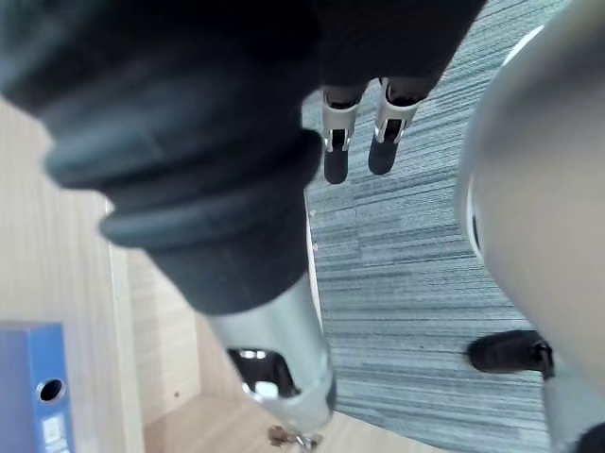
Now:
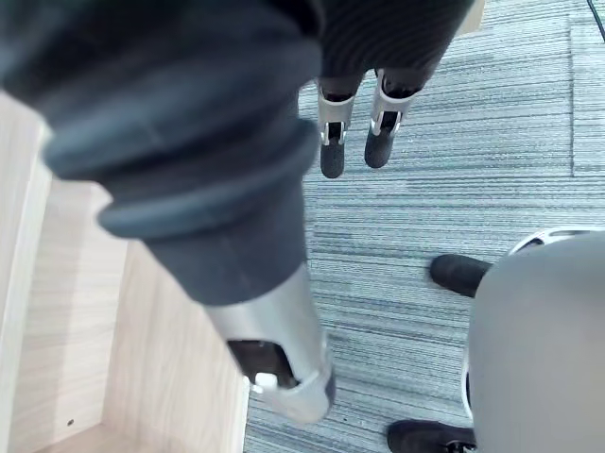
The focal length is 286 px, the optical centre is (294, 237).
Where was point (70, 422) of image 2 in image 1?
[176, 394]
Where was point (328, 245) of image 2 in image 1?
[368, 189]
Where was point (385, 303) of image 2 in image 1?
[440, 228]
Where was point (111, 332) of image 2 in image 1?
[190, 314]
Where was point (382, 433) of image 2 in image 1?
[463, 352]
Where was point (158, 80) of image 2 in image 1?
on the gripper
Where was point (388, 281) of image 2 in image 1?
[438, 206]
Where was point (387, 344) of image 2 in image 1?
[450, 268]
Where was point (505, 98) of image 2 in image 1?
out of view
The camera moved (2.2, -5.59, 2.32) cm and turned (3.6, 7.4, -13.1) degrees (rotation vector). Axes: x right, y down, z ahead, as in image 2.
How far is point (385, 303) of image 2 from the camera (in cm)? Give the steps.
Match in image 1: (440, 228)
Lens distortion: small
Without the rotation = (440, 228) rotated by (-3.6, -7.4, 13.1) degrees = (393, 273)
Disparity in y = 273 - 303 = -30 px
Pixels from centre = 273 - 237 = 36 px
Depth = (focal length * move down - pixels from centre * move ahead) / disparity = (286 * (-5.59) - 36 * 2.32) / (-30) = (-1598.74 - 83.52) / (-30) = -1682.26 / (-30) = 56.1 cm
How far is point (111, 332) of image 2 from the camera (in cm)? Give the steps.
Match in image 1: (190, 314)
Lens distortion: small
Without the rotation = (190, 314) rotated by (-3.6, -7.4, 13.1) degrees = (125, 307)
Disparity in y = 307 - 332 = -25 px
Pixels from centre = 307 - 237 = 70 px
Depth = (focal length * move down - pixels from centre * move ahead) / disparity = (286 * (-5.59) - 70 * 2.32) / (-25) = (-1598.74 - 162.4) / (-25) = -1761.14 / (-25) = 70.4 cm
